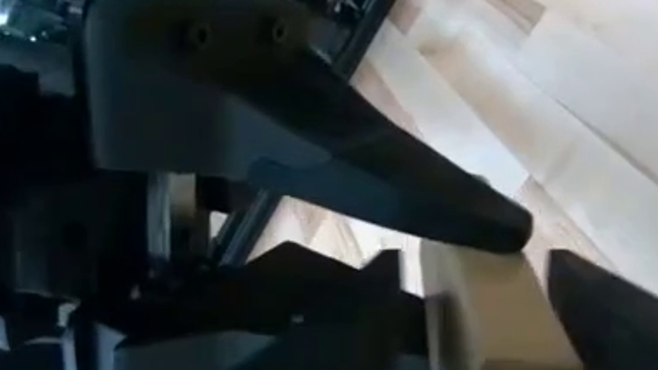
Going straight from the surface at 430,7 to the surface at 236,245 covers 36cm.
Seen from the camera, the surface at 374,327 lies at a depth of 8cm.
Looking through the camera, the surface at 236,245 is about 69cm away.
